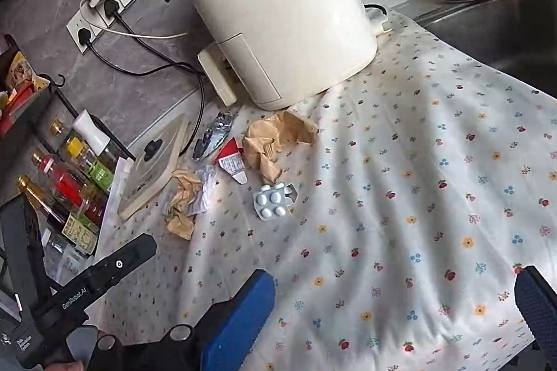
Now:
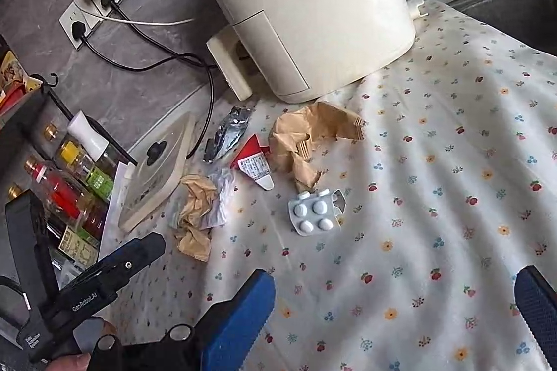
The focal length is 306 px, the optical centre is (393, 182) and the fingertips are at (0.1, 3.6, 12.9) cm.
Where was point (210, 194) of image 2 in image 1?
[196, 186]
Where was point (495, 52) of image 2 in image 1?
[439, 66]
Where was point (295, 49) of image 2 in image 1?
[268, 65]
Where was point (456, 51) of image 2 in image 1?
[405, 66]
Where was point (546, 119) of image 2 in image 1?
[467, 127]
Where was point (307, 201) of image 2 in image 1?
[267, 192]
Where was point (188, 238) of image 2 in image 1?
[175, 220]
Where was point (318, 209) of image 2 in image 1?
[273, 199]
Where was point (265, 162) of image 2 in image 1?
[241, 160]
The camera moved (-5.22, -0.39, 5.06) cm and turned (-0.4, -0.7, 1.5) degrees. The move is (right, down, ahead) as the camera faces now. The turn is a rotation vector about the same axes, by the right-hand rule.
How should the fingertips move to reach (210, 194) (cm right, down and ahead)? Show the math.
Match in image 1: (196, 186)
Lens distortion: too large to triangulate
Estimated depth ≈ 28.3 cm
Right of the camera ≈ -19.4 cm
Down from the camera ≈ 1.3 cm
From the fingertips = (right, down, depth) - fingertips = (-19.4, 1.3, 28.3) - (0.1, 3.6, 12.9) = (-19.5, -2.3, 15.4) cm
Between the fingers? no
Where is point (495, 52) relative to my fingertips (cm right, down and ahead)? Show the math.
Match in image 1: (439, 66)
Lens distortion: too large to triangulate
Estimated depth ≈ 29.0 cm
Right of the camera ≈ 10.8 cm
Down from the camera ≈ -13.8 cm
From the fingertips = (right, down, depth) - fingertips = (10.8, -13.8, 29.0) - (0.1, 3.6, 12.9) = (10.7, -17.4, 16.1) cm
Between the fingers? no
